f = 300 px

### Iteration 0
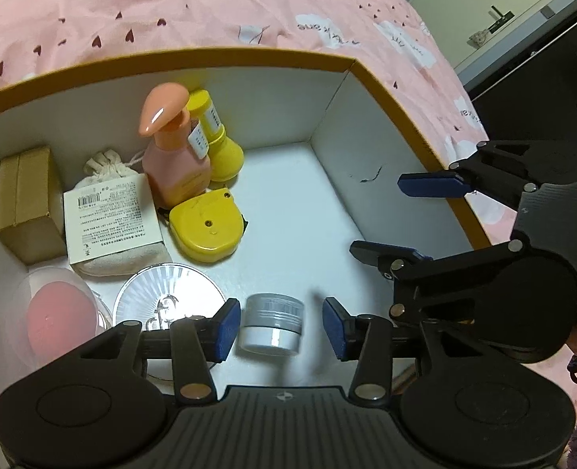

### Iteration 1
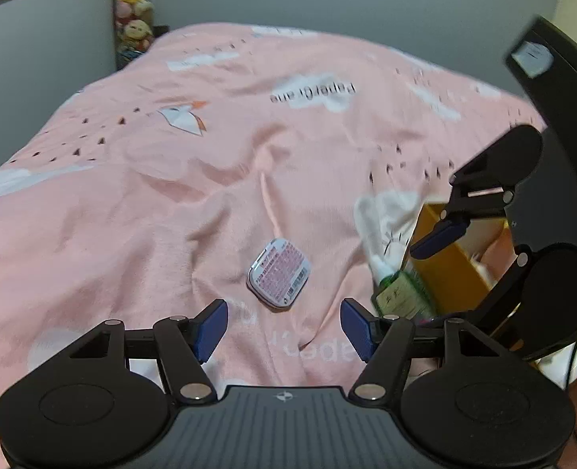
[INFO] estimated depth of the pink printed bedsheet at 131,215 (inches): 8.6
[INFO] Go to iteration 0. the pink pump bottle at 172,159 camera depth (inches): 7.1
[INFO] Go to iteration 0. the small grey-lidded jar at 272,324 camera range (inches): 6.3
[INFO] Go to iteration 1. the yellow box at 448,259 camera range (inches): 9.2
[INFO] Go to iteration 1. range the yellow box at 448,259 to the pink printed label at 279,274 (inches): 6.0
